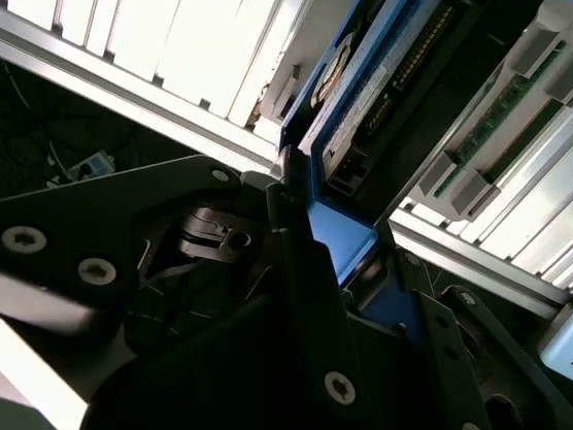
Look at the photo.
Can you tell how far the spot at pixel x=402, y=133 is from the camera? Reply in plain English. Roughly 12.4 centimeters from the viewpoint.
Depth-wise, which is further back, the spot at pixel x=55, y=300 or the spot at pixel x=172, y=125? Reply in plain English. The spot at pixel x=172, y=125 is deeper.
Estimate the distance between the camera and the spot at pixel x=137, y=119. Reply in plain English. Depth: 34.0 centimeters.
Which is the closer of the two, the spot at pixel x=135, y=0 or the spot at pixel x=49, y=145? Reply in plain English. The spot at pixel x=135, y=0, by the look of it.
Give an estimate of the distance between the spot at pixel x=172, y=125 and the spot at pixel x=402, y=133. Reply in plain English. Looks like 25.7 centimeters.
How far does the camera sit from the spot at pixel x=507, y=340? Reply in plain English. It's 10.7 centimeters away.
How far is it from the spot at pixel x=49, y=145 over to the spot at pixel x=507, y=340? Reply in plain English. Around 141.9 centimeters.
